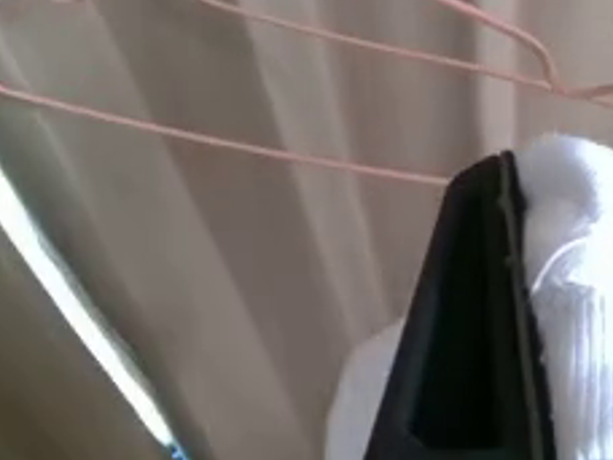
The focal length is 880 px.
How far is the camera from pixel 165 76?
26.86 inches

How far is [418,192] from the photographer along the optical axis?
36.93 inches

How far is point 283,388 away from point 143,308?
1.114 feet

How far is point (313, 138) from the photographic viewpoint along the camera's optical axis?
2.555 feet

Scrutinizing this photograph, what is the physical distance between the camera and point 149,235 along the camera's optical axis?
74.7 centimetres

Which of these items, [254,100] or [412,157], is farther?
[412,157]

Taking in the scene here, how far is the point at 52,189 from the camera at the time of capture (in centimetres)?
64.6

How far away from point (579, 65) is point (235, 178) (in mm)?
420

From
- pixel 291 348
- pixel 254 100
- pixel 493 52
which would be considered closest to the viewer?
pixel 254 100

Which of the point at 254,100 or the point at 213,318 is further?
the point at 213,318

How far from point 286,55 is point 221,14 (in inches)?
2.99

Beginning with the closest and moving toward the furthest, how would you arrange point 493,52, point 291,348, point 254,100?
point 254,100 < point 493,52 < point 291,348

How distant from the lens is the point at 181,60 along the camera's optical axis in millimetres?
671

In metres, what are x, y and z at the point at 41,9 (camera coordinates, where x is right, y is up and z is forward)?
(-0.157, 0.135, 0.569)

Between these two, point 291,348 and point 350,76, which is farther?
point 291,348

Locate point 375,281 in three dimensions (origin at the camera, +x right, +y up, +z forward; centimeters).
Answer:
(8.4, -6.0, 103.5)

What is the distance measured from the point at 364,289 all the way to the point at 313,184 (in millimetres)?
224

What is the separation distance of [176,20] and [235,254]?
290 millimetres

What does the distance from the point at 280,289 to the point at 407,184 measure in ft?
0.56

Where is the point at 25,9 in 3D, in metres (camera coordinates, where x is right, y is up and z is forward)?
(-0.164, 0.132, 0.560)

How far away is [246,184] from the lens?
0.78m

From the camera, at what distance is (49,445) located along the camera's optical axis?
2.916 ft

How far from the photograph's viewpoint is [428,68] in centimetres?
79.9
